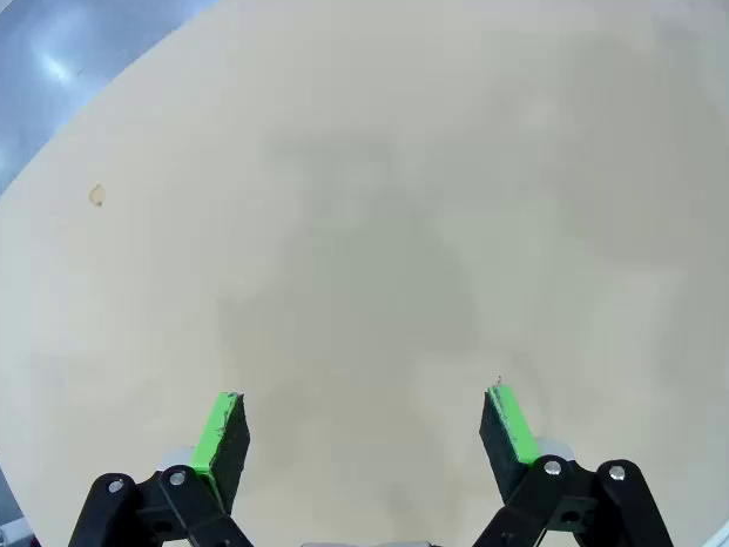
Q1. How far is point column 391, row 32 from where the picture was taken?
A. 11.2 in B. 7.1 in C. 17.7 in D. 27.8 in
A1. A.

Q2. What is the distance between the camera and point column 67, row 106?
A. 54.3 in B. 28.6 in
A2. A.

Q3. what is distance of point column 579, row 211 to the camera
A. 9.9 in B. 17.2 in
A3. A.

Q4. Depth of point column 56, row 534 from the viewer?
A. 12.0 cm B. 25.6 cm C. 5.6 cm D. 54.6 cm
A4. B.

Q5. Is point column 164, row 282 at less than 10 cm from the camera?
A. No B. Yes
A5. A.

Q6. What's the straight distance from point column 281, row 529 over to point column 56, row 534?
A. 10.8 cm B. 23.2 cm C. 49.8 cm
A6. B.

